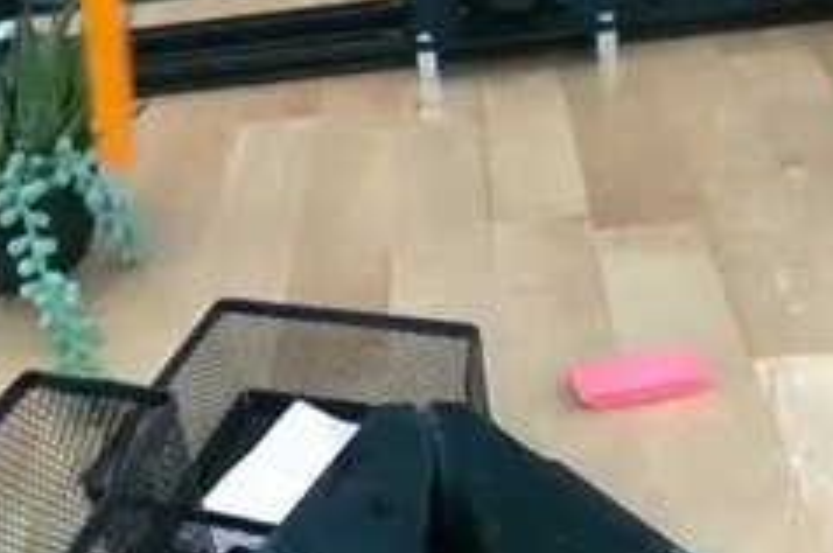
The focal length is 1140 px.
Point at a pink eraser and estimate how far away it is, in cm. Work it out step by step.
Location: (666, 376)
Opposite edges: (576, 387), (704, 370)
Span in pixels = √((704 − 576)² + (387 − 370)²) = 129 px
Actual span ≈ 4.8 cm
Depth = focal length × actual span / span in pixels = 1140 × 4.8 / 129 = 42.4 cm
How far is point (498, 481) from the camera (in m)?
0.087
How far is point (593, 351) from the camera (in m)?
0.448
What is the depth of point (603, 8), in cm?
66.9
